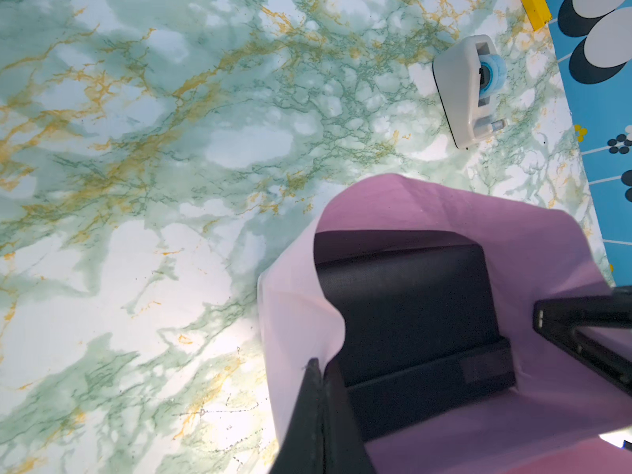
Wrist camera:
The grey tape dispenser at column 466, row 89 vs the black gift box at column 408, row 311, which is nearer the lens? black gift box
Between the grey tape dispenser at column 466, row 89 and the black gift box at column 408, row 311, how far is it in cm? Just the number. 28.6
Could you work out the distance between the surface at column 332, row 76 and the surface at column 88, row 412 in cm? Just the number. 36.6
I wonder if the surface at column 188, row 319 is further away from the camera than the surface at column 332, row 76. no
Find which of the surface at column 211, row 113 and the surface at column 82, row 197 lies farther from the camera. surface at column 211, row 113
